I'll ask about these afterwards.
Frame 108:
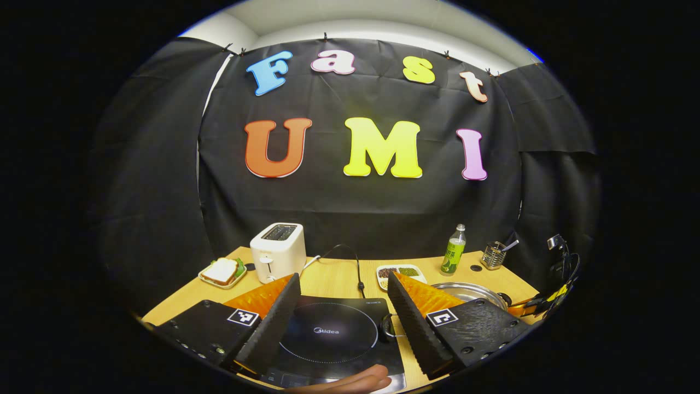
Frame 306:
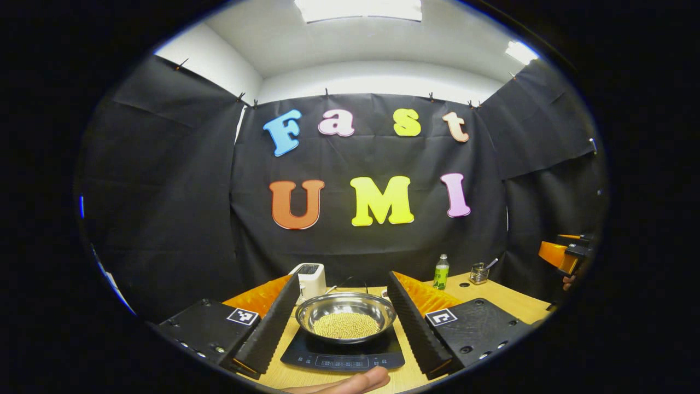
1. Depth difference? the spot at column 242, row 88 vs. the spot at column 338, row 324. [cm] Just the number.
101.9
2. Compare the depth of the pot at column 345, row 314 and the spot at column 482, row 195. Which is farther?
spot at column 482, row 195
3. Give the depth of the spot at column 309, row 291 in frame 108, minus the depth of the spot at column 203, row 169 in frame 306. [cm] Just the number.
-27.6
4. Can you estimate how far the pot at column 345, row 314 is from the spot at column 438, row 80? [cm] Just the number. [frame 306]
223.9
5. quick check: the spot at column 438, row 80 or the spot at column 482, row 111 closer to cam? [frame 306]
spot at column 482, row 111
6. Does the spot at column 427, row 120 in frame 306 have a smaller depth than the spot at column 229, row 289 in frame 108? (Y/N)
N
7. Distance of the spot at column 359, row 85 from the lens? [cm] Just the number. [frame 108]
63.7
